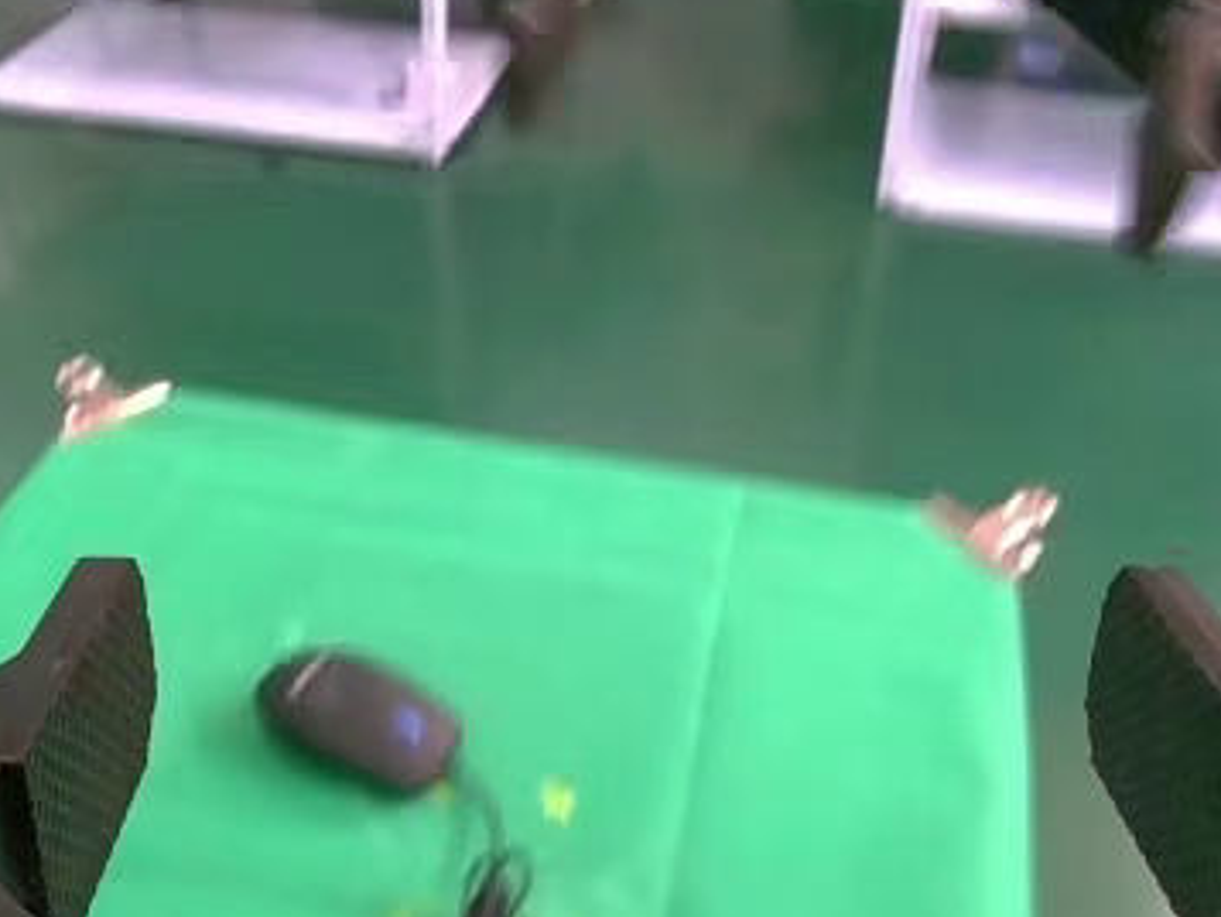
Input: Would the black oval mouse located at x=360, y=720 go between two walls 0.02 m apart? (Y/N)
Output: N
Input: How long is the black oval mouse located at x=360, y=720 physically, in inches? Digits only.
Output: 4
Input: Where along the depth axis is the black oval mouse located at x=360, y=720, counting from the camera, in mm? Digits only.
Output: 653
